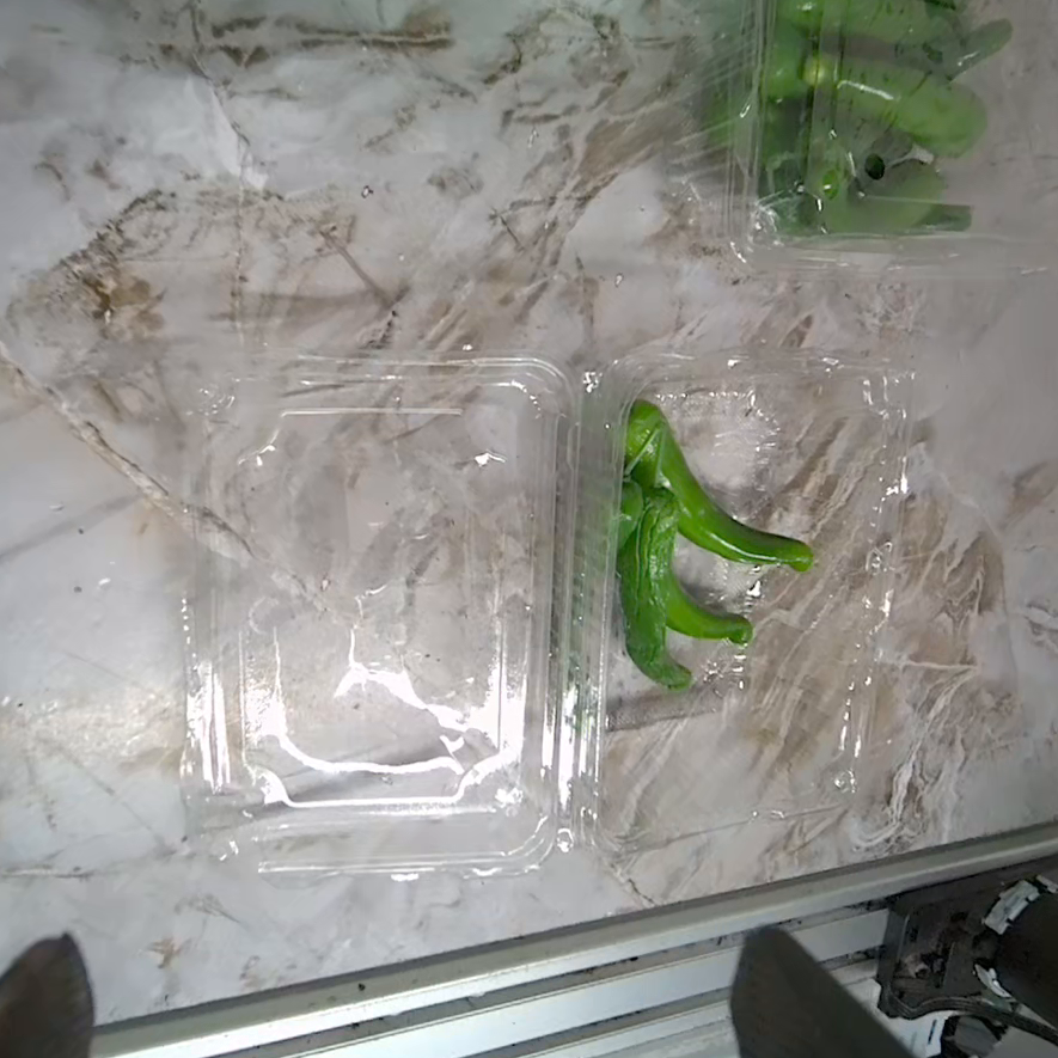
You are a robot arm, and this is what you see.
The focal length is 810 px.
Edge to edge, how wide is the container located at <378, 612>? A rough figure will do.
=> about 6 inches
I'd like the distance from the camera to the container located at <378, 612>. A rough figure will do.
=> about 12 inches
